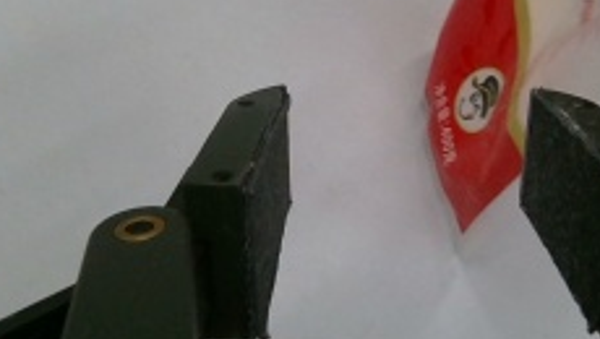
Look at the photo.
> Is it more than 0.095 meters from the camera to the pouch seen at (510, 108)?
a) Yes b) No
a
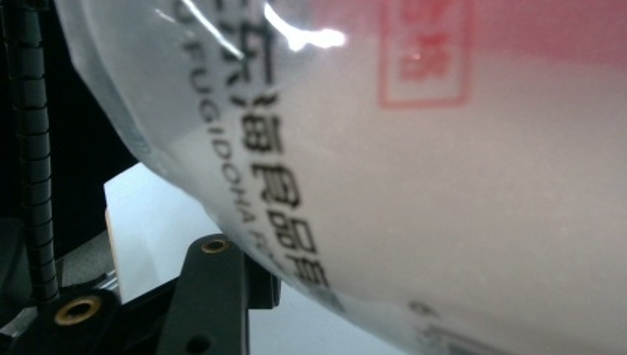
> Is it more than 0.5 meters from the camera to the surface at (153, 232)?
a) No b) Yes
a
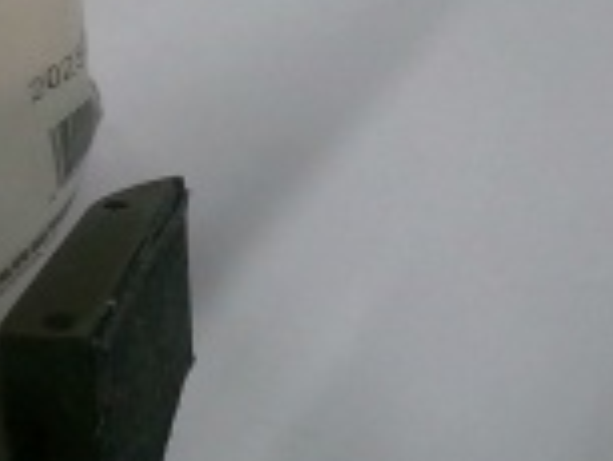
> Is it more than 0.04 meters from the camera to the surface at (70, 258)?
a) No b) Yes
b
